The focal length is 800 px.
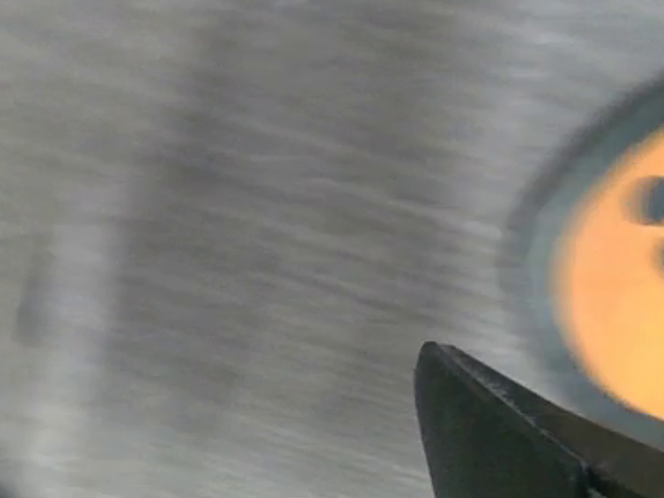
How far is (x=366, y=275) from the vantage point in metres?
0.16

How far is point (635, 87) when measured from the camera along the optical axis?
15.4 centimetres

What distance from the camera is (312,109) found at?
149 mm

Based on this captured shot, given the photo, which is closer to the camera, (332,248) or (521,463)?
(521,463)

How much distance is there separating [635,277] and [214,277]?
3.17 inches

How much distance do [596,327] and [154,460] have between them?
3.69 inches

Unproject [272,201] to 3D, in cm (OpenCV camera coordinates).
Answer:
(-1.2, -0.9, 15.3)

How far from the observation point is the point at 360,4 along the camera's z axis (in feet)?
0.48

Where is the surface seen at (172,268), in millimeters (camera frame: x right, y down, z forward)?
(-32, 4, 155)

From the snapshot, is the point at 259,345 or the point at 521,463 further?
the point at 259,345

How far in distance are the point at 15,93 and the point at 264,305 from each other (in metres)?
0.06

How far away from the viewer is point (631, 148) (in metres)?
0.16

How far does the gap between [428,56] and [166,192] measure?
0.05m

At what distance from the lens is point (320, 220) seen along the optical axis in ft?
0.51

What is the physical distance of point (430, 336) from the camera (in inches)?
6.44

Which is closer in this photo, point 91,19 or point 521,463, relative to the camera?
point 521,463

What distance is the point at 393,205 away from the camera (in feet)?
0.51

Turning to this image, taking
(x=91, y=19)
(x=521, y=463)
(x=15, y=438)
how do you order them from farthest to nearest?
(x=15, y=438)
(x=91, y=19)
(x=521, y=463)

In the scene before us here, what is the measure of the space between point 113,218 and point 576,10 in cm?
9.2

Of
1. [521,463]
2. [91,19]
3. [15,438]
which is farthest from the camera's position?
[15,438]

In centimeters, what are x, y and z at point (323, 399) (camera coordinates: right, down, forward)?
(-0.2, 3.1, 16.5)

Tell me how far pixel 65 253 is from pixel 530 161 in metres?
0.09

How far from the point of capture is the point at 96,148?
14.7 centimetres
